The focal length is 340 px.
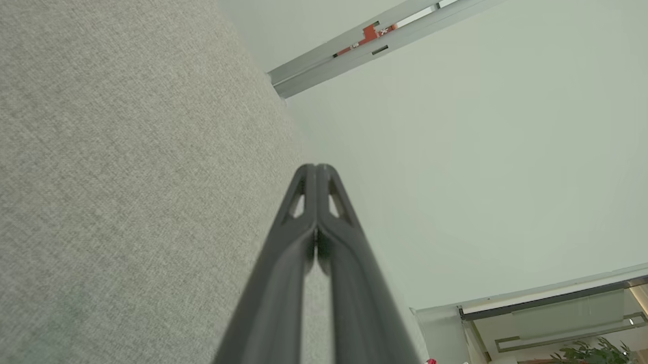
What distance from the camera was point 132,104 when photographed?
191 millimetres

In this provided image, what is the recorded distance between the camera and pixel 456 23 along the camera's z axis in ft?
2.10

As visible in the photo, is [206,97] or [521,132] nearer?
[206,97]

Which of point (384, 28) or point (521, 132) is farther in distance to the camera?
point (521, 132)

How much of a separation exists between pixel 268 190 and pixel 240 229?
0.06m

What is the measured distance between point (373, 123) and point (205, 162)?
1.963ft

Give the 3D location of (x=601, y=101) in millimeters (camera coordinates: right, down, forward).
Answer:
(596, -173, 717)

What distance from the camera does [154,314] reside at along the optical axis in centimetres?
17.1

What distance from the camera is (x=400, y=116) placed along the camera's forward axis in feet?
2.53

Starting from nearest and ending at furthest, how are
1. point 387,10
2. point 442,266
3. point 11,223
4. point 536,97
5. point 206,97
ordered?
1. point 11,223
2. point 206,97
3. point 387,10
4. point 536,97
5. point 442,266

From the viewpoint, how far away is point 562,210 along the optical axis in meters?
0.91

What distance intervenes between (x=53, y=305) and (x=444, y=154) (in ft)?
2.66

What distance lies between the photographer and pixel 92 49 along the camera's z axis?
0.17 m

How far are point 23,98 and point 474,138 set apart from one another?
2.688 ft

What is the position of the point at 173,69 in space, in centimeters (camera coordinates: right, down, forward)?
(-11.0, -8.3, 23.4)

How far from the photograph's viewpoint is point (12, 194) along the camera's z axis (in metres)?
0.13

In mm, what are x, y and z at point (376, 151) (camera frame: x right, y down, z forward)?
(130, -76, 834)

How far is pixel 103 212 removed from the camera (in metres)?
0.16

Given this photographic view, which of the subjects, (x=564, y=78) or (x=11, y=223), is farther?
(x=564, y=78)

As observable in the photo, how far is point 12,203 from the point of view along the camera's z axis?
0.412 feet

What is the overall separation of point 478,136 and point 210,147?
707 millimetres

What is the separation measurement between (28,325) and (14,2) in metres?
0.15

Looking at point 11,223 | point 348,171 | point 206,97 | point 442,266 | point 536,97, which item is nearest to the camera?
point 11,223
